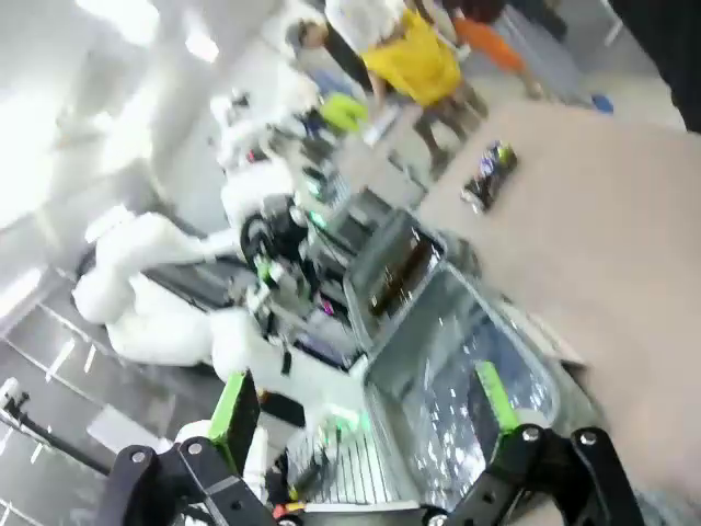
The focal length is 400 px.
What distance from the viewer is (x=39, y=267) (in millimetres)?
2594

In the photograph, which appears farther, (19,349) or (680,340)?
(19,349)

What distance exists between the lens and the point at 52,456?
202.4cm

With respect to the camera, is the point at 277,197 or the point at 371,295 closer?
the point at 277,197

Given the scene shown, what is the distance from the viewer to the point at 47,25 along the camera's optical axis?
49.34 inches

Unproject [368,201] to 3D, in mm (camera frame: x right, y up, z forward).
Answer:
(112, 441, 2464)

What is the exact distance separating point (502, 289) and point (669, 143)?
0.326 meters

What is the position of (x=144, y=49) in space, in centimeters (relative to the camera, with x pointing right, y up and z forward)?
(-150.8, 162.1, 232.7)

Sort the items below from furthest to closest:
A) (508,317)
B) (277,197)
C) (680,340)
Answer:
(277,197) → (508,317) → (680,340)

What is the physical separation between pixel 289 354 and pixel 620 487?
2.815 ft

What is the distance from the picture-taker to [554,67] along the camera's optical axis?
1.462 meters

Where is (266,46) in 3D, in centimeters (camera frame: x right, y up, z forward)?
(-107.6, 289.2, 449.7)

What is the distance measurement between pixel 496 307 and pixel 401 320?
0.163m

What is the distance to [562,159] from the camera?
1.878 ft

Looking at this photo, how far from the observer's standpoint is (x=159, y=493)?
8.6 cm

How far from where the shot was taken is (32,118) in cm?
162.2

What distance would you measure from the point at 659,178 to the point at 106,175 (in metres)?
3.741

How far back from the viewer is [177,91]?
3.333m

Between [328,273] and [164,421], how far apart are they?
1847mm

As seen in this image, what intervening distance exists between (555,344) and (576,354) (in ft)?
0.097

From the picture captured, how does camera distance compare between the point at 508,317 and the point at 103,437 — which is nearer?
the point at 508,317

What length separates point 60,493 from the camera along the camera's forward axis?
1892 mm

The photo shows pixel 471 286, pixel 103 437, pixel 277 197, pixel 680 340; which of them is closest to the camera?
pixel 680 340
